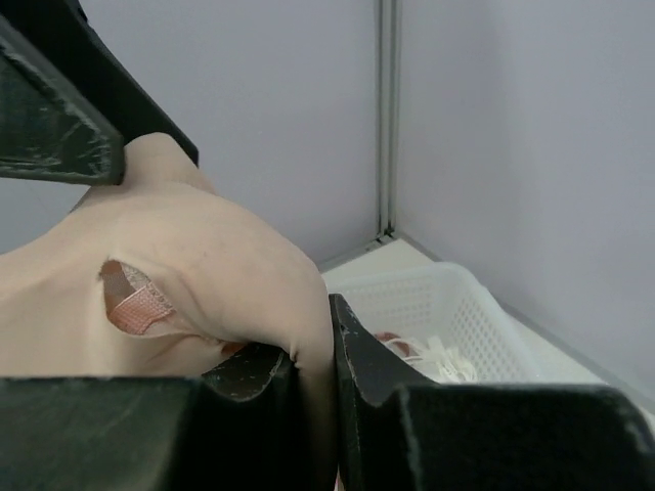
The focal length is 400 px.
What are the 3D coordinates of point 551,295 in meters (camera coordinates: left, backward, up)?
(-0.324, -0.576, -0.067)

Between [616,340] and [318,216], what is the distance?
0.499 m

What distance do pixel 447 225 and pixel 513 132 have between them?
0.217 m

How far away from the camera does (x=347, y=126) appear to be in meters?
0.704

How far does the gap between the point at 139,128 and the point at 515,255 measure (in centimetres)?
57.5

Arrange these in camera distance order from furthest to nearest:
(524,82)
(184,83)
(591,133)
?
(184,83)
(524,82)
(591,133)

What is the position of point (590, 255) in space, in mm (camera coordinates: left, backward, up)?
(-332, -503, -8)

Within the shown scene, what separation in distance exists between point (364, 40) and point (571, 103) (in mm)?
335

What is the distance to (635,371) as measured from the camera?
0.507 metres

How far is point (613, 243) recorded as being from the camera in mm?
472

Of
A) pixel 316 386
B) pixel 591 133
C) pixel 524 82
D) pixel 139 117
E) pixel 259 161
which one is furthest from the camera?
pixel 259 161

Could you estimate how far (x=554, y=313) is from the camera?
0.583m

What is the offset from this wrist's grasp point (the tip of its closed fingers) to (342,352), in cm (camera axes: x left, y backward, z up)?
(-0.7, 5.6, -0.4)

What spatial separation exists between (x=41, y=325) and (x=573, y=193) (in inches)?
21.79

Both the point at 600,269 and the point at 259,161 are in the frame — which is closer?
the point at 600,269

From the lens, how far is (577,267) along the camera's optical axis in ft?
1.718

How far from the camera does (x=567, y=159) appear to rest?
48.3cm

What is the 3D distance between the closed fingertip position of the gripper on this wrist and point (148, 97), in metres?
0.109

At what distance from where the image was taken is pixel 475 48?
1.751ft

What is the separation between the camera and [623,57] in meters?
0.397

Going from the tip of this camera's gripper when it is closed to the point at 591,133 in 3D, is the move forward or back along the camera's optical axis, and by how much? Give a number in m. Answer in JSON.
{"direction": "forward", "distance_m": 0.300}

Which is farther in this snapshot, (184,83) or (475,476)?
(184,83)

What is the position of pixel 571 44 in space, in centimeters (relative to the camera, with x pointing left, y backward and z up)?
(-26.7, -43.2, 22.3)

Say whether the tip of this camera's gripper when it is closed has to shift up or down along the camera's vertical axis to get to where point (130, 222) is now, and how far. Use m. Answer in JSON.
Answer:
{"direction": "up", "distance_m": 0.026}

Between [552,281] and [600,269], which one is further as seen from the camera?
[552,281]

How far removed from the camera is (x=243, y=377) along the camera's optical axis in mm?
76

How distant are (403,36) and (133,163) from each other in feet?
2.082
